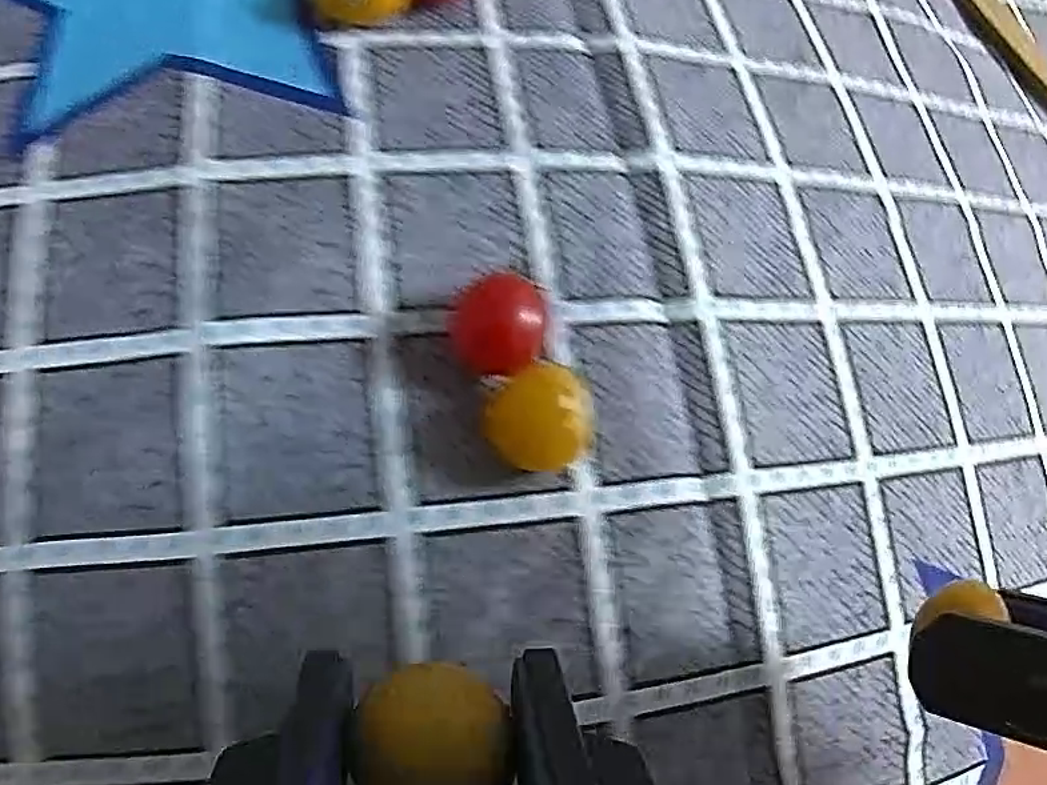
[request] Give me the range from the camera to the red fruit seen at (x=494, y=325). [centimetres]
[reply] 16.1
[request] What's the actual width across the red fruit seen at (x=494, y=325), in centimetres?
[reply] 2.0
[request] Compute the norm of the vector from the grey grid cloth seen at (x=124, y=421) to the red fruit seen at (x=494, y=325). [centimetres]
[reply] 7.8
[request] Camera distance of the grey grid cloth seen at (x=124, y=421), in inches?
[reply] 6.3
